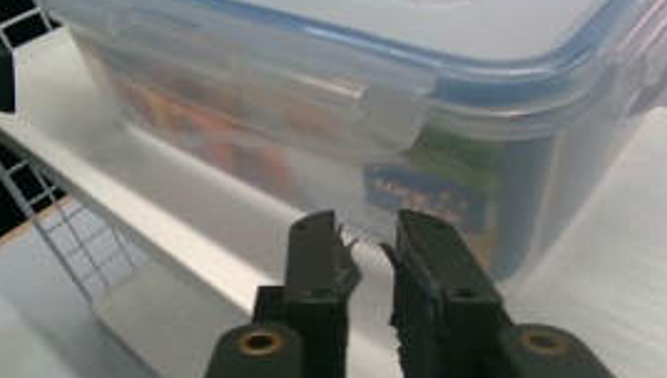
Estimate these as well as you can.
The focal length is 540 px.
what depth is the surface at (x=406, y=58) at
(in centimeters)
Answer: The camera is 10.3 cm from the surface at (x=406, y=58).
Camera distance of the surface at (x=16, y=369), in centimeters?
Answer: 38.2 cm or so.
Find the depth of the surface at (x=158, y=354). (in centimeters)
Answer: Roughly 35.8 cm from the viewpoint.
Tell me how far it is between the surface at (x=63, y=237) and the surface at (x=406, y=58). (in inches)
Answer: About 18.4 in apart.
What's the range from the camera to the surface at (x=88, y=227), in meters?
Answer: Its depth is about 0.491 m.
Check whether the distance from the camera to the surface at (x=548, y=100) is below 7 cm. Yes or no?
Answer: No.
